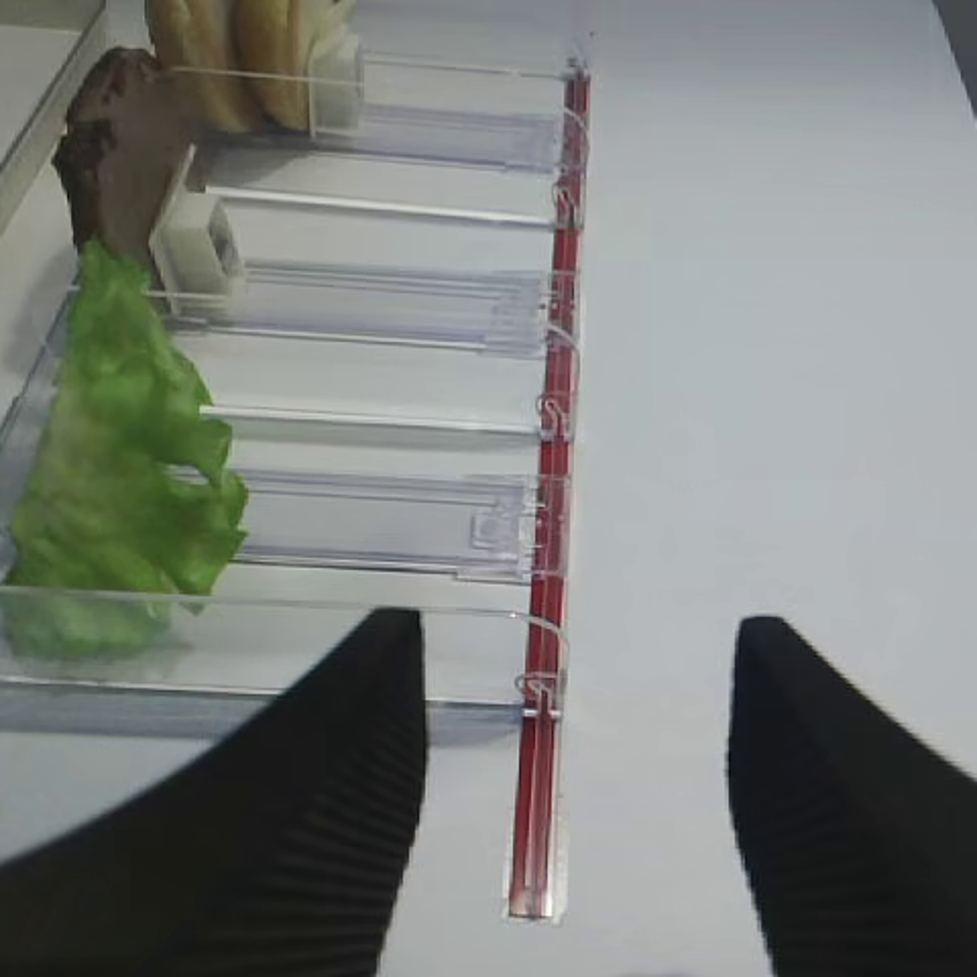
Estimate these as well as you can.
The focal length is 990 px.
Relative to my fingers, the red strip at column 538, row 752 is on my left.
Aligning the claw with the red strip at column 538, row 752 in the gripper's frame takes 0.014 m left and 0.119 m down.
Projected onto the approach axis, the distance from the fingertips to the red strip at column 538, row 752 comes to 0.134 m.
